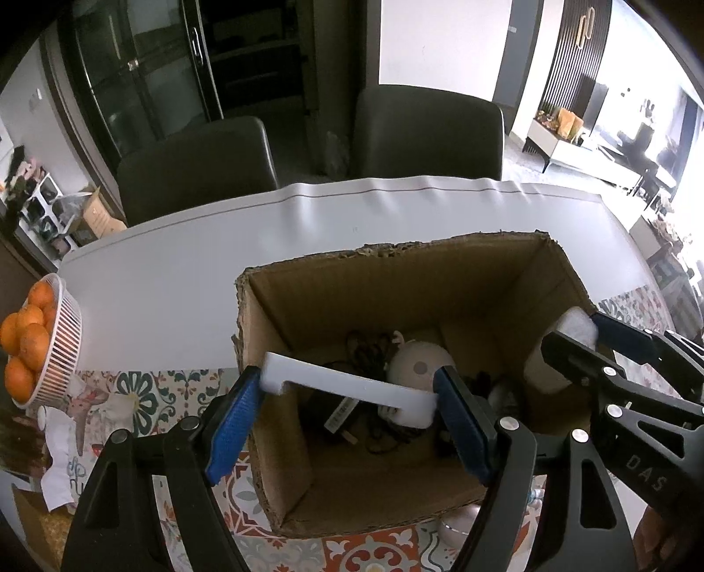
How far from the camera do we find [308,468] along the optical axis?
0.655ft

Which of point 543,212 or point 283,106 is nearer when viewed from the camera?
point 543,212

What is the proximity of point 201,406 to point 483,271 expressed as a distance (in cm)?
31.1

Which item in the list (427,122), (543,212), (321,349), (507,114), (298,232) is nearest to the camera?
(321,349)

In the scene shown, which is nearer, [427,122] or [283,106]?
[427,122]

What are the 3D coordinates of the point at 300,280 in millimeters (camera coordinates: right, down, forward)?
(-29, -12, 164)

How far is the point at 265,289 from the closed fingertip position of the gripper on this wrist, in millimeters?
75

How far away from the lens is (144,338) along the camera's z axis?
0.291 m

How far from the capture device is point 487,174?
0.568 m

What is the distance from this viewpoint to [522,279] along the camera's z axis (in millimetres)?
213

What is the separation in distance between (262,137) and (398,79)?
0.905 meters

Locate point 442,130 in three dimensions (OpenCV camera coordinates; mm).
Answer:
(217, -390, 512)

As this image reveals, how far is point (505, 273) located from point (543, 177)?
2.462 meters

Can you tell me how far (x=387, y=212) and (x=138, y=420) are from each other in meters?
0.455

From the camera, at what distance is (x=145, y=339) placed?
0.290 metres

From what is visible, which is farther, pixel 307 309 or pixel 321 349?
pixel 321 349

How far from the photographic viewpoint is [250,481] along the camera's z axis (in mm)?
215

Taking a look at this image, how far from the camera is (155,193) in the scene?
415 mm

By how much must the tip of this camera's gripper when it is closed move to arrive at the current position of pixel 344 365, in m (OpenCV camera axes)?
(-0.004, 0.029, 0.125)

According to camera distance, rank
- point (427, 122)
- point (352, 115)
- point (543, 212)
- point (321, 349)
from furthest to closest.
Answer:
point (352, 115)
point (427, 122)
point (543, 212)
point (321, 349)

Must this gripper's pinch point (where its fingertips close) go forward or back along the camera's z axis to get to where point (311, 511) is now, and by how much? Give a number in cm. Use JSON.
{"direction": "back", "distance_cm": 1.9}

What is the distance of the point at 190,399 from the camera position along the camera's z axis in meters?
0.256

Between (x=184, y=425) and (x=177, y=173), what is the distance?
0.517 metres

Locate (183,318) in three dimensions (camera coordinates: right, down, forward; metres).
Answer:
(-0.216, 0.025, 0.306)

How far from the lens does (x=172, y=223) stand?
1.306 ft

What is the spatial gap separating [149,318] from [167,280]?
65mm

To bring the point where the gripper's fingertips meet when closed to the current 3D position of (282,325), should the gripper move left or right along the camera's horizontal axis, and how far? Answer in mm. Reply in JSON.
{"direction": "left", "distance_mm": 53}
